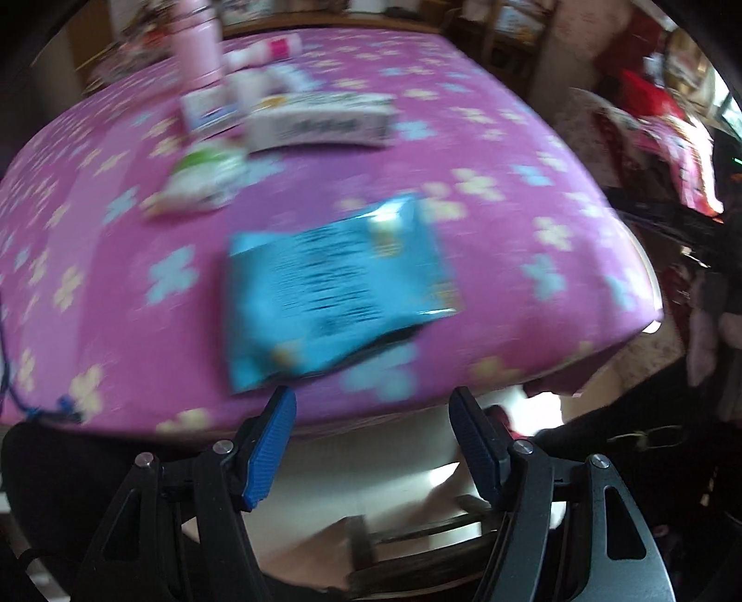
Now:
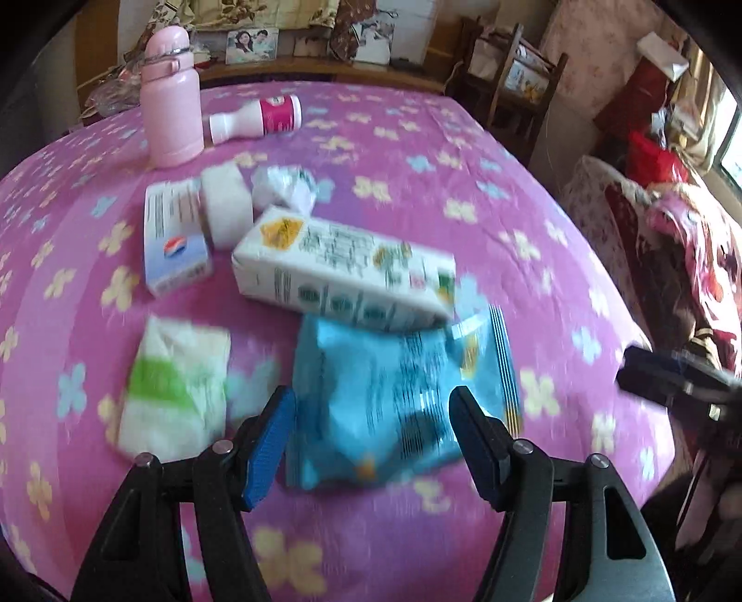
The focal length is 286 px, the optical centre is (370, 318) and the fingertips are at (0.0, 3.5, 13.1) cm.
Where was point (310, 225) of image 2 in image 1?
[298, 95]
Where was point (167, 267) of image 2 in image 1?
[204, 122]
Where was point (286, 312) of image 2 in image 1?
[285, 146]
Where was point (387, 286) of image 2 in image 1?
[344, 108]
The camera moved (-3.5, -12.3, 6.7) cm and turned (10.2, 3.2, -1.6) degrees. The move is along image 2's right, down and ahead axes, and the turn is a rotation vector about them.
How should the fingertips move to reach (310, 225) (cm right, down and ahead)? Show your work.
Match in image 1: (298, 95)
Lens distortion: too large to triangulate
Estimated depth ≈ 14.9 cm
Right of the camera ≈ -3.3 cm
Down from the camera ≈ -5.1 cm
Offset = (right, down, depth) - fingertips = (-3.3, -5.1, 14.9) - (0.0, 3.5, 13.1) = (-3.3, -8.6, 1.8) cm
Is that point where the fingertips would close? no
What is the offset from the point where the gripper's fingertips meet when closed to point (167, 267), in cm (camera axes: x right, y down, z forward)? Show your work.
Match in image 1: (204, 122)
Lens distortion: too large to triangulate
Estimated depth ≈ 14.0 cm
Right of the camera ≈ -12.4 cm
Down from the camera ≈ -3.1 cm
Offset = (right, down, depth) - fingertips = (-12.4, -3.1, 14.0) - (0.0, 3.5, 13.1) = (-12.4, -6.6, 0.9) cm
Is that point where the fingertips would close? no
